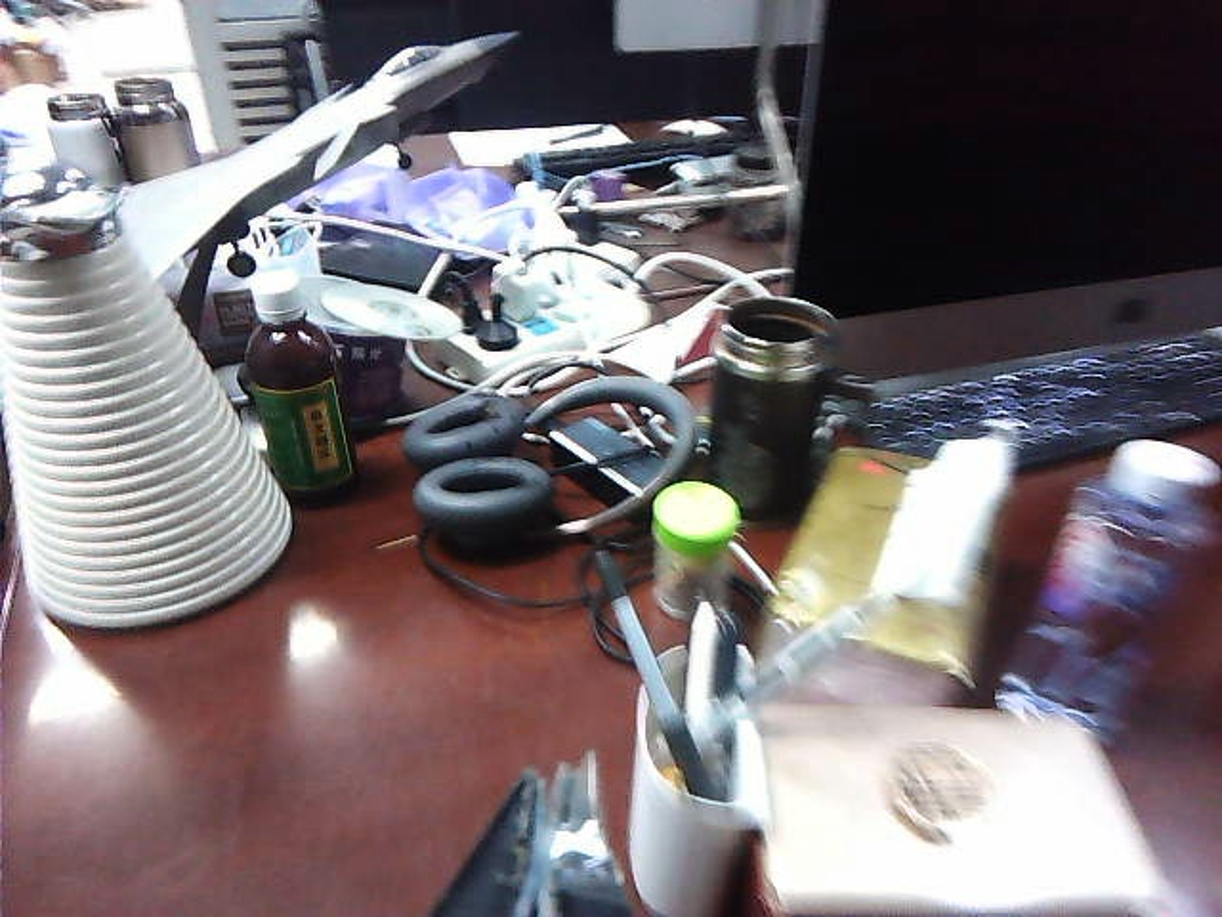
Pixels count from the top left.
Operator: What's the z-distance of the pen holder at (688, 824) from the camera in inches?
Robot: 14.5 in
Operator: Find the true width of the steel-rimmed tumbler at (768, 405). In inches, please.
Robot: 2.9 in
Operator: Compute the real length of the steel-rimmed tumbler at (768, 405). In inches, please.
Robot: 6.4 in
